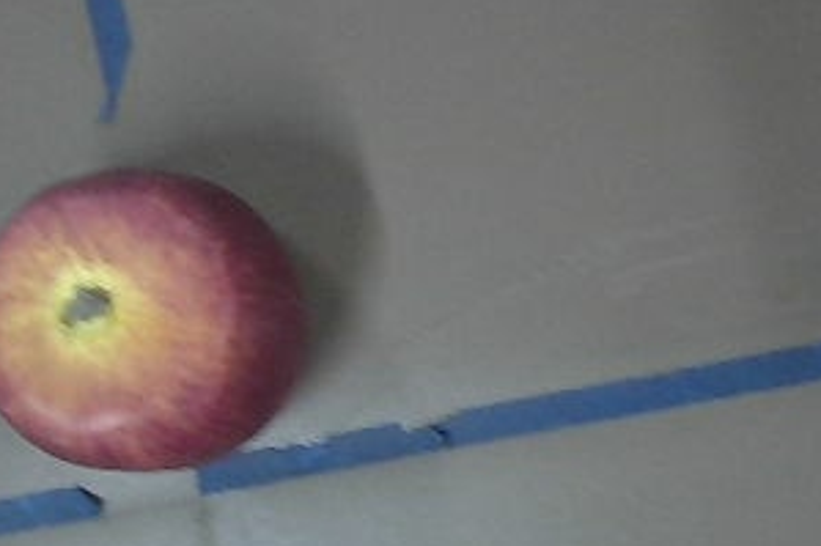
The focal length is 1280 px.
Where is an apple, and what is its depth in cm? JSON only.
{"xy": [135, 303], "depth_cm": 28.9}
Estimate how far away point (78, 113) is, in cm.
34.3
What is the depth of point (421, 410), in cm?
34.4
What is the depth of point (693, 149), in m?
0.327
